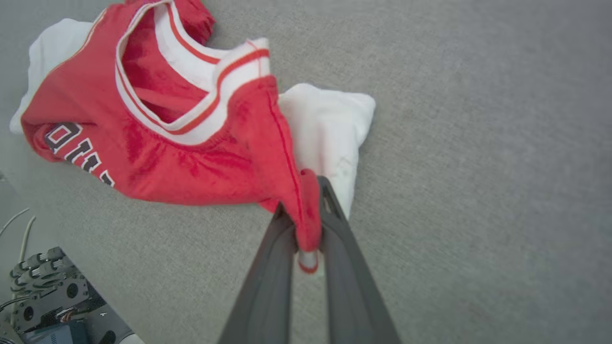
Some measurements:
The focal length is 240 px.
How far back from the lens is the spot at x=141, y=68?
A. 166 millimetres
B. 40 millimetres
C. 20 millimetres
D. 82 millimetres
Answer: A. 166 millimetres
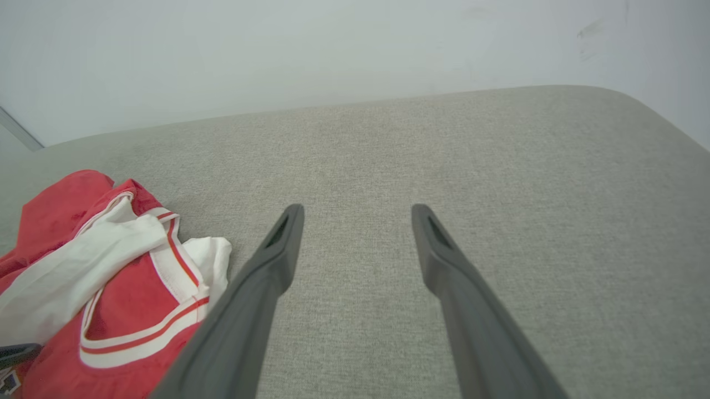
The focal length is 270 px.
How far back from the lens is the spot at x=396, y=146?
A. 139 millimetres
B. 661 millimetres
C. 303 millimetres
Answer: C. 303 millimetres
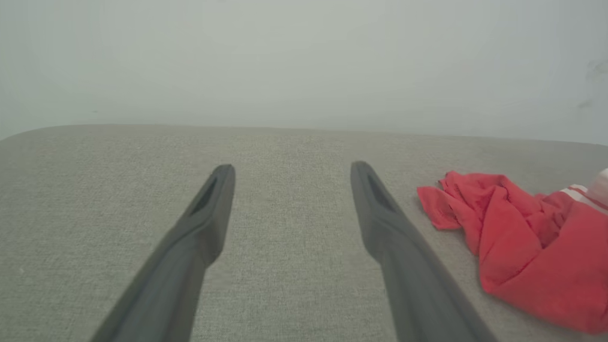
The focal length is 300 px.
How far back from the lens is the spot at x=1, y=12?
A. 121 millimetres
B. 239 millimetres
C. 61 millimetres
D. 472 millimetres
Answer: D. 472 millimetres
